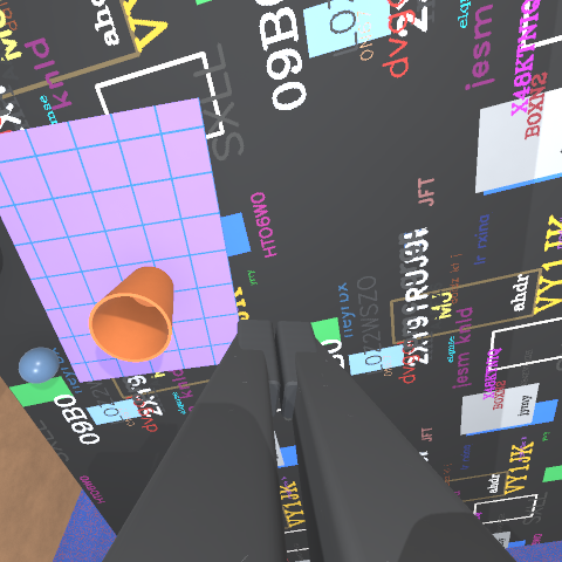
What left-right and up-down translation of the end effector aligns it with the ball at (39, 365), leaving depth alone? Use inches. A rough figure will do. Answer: 9 left, then 8 down
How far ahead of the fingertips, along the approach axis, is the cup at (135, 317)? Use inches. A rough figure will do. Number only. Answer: 8
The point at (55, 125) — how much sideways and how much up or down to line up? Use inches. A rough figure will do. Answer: 7 left, then 2 up
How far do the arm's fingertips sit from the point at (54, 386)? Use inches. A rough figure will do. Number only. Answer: 17
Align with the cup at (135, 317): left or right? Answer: left
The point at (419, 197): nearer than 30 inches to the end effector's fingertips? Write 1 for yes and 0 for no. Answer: 1
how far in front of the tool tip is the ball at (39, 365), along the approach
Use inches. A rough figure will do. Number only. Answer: 8
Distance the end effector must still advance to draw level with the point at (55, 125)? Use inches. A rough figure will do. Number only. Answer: 9
